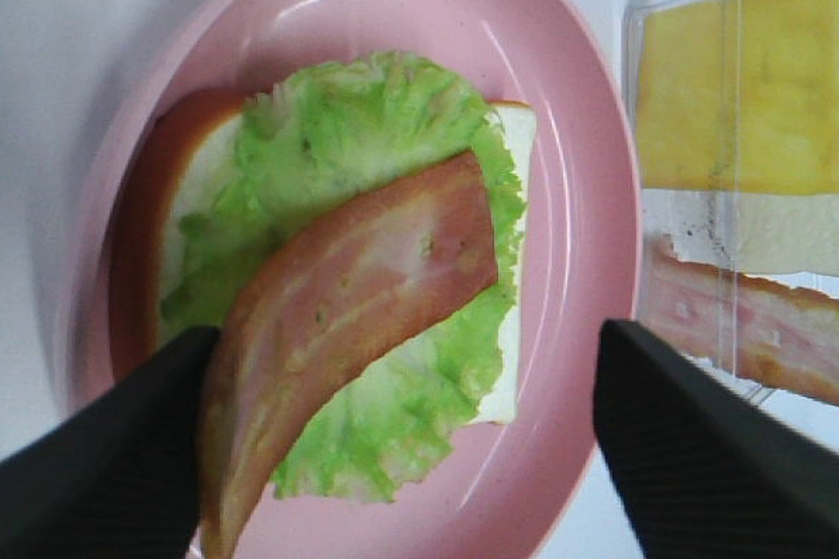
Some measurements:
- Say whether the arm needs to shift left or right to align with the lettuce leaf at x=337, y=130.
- left
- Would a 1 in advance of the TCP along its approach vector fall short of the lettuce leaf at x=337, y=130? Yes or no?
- yes
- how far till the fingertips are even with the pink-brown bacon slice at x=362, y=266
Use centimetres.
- 2.7 cm
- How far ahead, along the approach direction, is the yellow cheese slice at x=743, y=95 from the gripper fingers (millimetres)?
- 171 mm
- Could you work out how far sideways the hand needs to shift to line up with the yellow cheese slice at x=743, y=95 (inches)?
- 5.4 in to the right
